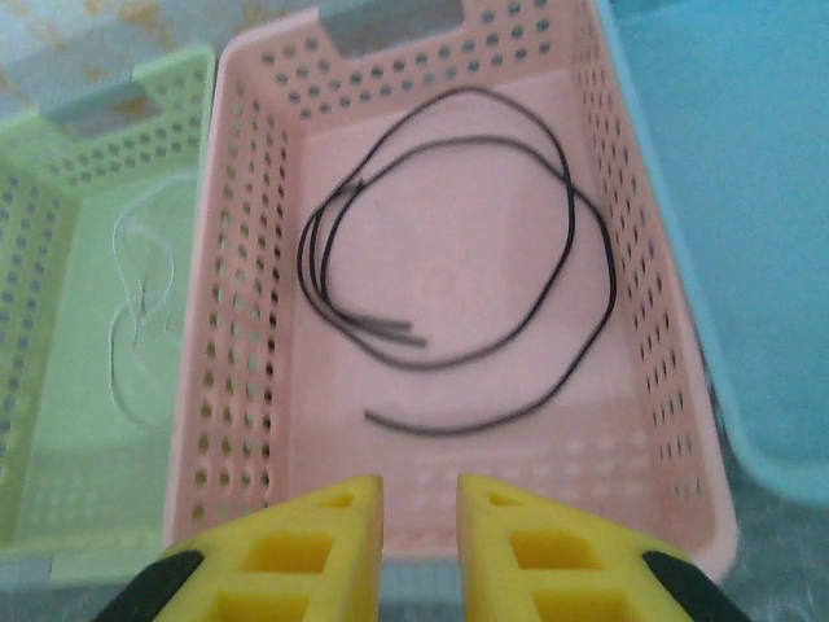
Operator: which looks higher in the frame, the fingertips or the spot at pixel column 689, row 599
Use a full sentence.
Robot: The fingertips are higher in the frame.
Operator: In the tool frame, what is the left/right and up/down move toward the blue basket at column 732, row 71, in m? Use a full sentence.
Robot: In the end effector's frame, pointing the fingers straight at the blue basket at column 732, row 71 calls for a shift of 0.176 m to the right and 0.068 m up.
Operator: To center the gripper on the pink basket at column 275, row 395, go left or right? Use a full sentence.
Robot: To bring the tool in line with the pink basket at column 275, row 395, nudge it left.
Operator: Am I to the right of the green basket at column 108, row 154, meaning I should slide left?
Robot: Yes.
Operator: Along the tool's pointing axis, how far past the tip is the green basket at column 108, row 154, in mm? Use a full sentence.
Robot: The approach-axis offset between the TCP and the green basket at column 108, row 154 is 324 mm.
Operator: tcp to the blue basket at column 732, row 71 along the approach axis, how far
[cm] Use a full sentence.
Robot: For the fingertips to be even with the blue basket at column 732, row 71, the arm must advance 24.4 cm.
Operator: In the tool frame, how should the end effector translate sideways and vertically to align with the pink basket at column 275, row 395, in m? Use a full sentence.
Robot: In the gripper's own frame, pointing the fingers straight at the pink basket at column 275, row 395 calls for a shift of 0.082 m to the left and 0.098 m down.
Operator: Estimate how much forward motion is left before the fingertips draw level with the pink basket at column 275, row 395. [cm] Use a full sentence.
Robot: The gripper's remaining advance to be level with the pink basket at column 275, row 395 is 16.7 cm.
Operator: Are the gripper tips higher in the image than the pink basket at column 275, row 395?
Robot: No.
